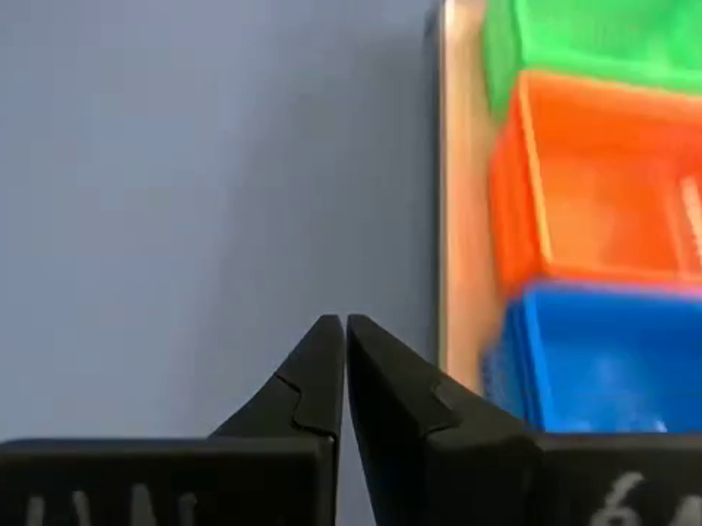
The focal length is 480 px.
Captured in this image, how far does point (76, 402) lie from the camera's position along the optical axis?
0.821ft

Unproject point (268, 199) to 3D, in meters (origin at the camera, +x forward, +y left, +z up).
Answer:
(0.329, 0.055, 0.042)

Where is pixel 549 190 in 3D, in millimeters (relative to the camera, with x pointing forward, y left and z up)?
(321, -122, 45)

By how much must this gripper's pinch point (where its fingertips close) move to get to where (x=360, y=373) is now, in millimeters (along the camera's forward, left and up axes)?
(-19, -1, 0)

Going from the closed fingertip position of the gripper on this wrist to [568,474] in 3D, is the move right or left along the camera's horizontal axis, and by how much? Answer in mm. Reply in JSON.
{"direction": "right", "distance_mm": 17}

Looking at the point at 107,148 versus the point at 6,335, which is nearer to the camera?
the point at 6,335

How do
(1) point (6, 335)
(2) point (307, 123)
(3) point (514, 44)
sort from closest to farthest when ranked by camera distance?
(1) point (6, 335)
(3) point (514, 44)
(2) point (307, 123)

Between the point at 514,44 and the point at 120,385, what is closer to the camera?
the point at 120,385

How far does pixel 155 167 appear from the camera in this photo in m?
0.319

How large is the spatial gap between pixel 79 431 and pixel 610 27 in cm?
43.8

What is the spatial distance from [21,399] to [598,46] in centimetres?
44.7

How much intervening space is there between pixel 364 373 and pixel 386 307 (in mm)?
229

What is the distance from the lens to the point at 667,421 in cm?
27.3

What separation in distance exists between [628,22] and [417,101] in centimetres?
15.6

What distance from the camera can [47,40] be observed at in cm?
34.2

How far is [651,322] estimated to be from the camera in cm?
24.2

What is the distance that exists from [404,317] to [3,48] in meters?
0.336

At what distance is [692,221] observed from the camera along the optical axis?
326 millimetres

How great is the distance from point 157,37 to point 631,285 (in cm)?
35.3

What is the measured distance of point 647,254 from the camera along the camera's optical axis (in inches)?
12.63

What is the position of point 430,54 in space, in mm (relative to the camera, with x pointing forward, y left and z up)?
(422, -65, 173)

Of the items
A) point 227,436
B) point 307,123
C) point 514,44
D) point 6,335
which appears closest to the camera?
point 227,436

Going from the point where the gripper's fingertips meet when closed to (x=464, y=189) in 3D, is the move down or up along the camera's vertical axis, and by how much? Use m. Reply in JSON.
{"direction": "up", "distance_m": 0.066}

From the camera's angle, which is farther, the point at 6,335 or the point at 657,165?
the point at 657,165

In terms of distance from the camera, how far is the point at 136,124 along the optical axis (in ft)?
1.080

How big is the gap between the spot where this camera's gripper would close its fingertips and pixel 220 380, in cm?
18.6

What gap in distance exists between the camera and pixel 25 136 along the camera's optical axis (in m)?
0.307
